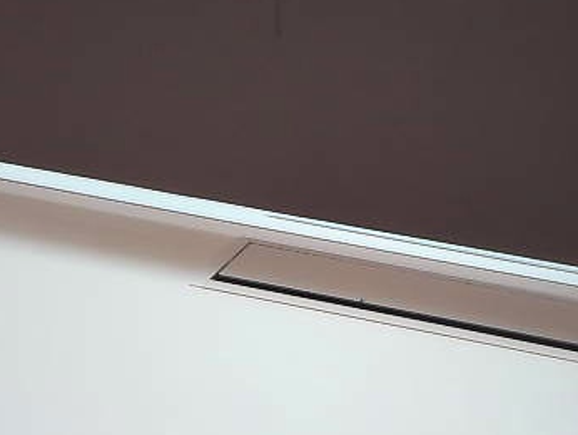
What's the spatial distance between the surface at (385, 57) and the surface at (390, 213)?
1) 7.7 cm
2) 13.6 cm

2

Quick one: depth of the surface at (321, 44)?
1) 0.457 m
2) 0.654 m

2

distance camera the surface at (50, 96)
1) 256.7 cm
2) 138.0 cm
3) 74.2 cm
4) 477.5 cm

3

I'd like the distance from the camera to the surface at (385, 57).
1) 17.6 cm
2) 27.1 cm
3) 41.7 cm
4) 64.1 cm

4

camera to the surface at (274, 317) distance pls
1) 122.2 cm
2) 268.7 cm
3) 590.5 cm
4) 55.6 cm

4

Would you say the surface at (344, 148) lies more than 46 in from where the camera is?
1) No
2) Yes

1

